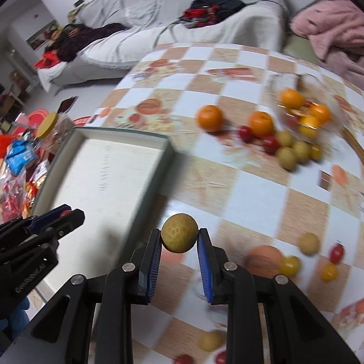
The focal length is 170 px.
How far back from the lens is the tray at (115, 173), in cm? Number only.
23.8
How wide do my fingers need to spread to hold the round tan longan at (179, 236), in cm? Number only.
2.5
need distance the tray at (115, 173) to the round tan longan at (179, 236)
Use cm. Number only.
16.9
